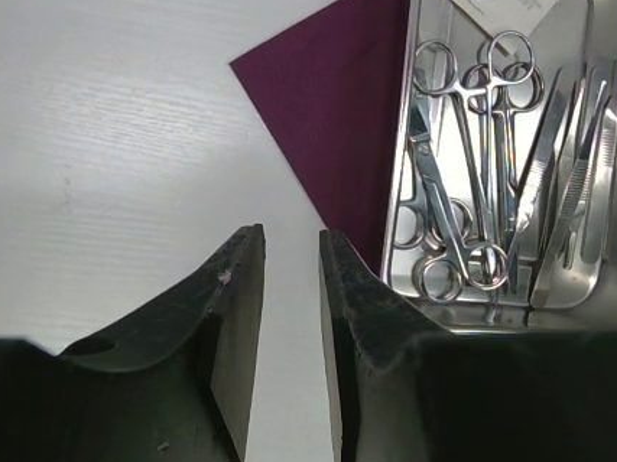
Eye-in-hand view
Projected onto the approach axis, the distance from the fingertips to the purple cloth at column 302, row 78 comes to 16.0 centimetres.
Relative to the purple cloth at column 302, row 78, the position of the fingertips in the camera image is lower.
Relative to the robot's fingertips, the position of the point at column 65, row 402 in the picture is lower.
